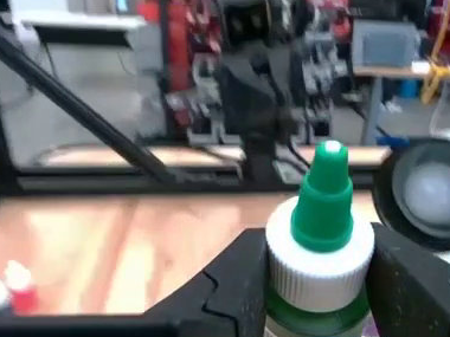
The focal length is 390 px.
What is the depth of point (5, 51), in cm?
44.8
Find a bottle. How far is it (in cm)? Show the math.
Location: (320, 235)
Edges: (270, 260), (368, 264)
Size in the image = √((368 - 270)² + (264 - 260)²) = 98 px
Physical size ≈ 2.2 cm
Distance = focal length × physical size / size in the image = 390 × 2.2 / 98 = 8.8 cm
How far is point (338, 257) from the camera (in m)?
0.087
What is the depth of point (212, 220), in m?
0.510
